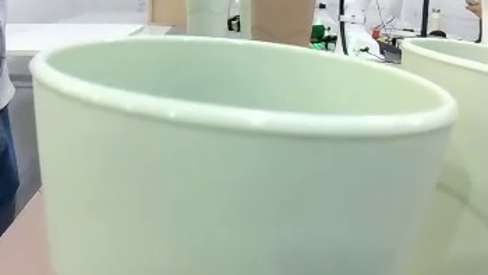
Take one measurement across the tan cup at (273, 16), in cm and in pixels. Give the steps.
Actual size ≈ 7.8 cm
Endpoints: (252, 14), (311, 22)
Apparent size = √((311 − 252)² + (22 − 14)²) = 60 px
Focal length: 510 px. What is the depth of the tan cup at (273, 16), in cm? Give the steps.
Distance = focal length × actual size / apparent size = 510 × 7.8 / 60 = 66.3 cm
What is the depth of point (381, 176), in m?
0.064
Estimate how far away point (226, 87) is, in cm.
12.6
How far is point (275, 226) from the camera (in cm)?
6.3
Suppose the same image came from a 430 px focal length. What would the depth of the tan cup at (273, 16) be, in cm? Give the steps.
Distance = focal length × actual size / apparent size = 430 × 7.8 / 60 = 55.9 cm
